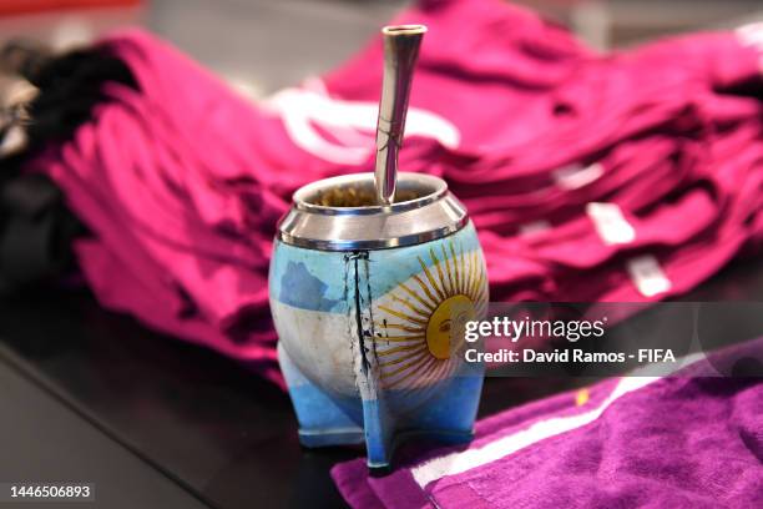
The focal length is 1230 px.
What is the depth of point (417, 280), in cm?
52.2
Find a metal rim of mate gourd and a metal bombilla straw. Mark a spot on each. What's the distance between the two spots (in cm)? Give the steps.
Metal rim of mate gourd: pixel (372, 220), depth ≈ 52.0 cm
Metal bombilla straw: pixel (394, 102), depth ≈ 50.3 cm
Gap in the image plane ≈ 4.8 cm
Depth gap = 52.0 - 50.3 = 1.7 cm
Distance = √(gap in the image plane² + depth gap²) = √(4.8² + 1.7²) = 5.1 cm
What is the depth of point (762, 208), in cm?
75.9
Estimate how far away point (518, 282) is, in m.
0.64
